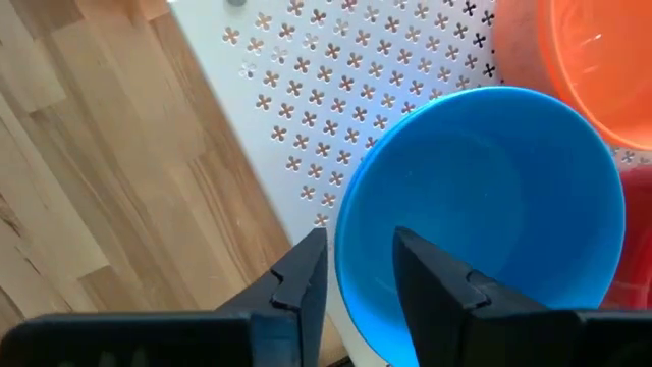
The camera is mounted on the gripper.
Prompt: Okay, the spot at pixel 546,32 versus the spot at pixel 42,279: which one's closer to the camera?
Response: the spot at pixel 546,32

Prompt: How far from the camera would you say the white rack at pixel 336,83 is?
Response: 164 mm

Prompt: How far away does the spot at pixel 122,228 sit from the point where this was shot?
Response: 304 mm

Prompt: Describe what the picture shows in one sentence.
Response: A black two-fingered gripper reaches over the rim of a blue bowl-like container on a white perforated surface, with orange and red containers to the right and a wood-look floor at the left.

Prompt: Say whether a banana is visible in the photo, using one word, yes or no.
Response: No

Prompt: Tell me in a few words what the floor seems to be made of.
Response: Wood or wood-look planks

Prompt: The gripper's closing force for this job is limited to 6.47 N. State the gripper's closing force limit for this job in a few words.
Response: 6.47 N

